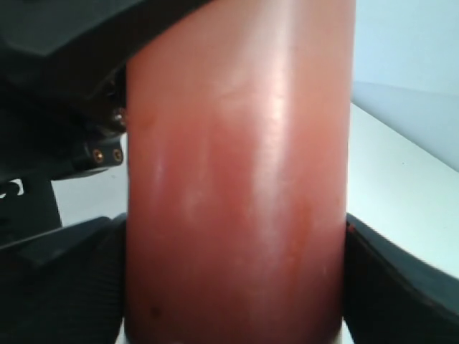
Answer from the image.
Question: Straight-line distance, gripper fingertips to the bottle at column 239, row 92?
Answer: roughly 6.1 centimeters

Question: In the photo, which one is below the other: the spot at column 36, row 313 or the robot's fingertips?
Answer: the spot at column 36, row 313

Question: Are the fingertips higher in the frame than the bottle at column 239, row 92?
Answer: no

